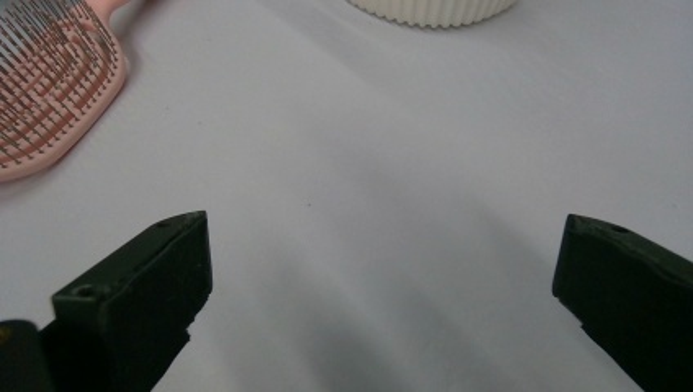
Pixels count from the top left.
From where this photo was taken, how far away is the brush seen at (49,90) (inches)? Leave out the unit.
7.5
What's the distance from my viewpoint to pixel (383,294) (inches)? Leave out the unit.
5.4
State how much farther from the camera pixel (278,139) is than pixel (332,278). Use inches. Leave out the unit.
1.5
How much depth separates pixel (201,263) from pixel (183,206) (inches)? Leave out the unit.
3.3
